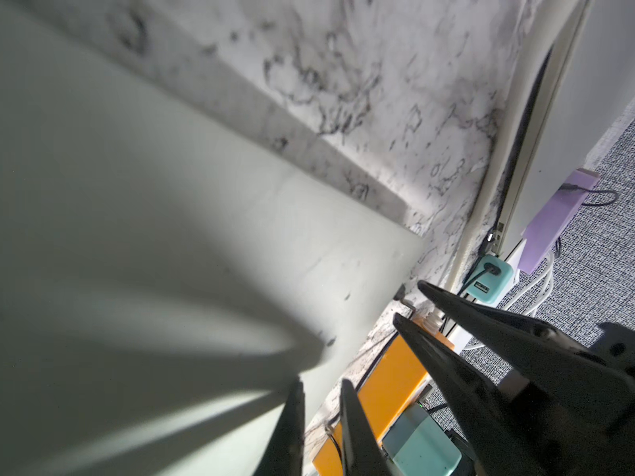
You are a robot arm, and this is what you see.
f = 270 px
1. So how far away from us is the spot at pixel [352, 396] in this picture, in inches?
3.3 in
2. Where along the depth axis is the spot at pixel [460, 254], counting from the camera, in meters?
0.193 m
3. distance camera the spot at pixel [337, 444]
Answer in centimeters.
22.2 cm
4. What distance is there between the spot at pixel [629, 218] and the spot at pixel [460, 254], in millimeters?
667 mm
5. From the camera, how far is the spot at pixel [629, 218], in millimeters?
564 mm
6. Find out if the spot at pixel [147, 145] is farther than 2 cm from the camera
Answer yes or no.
Yes
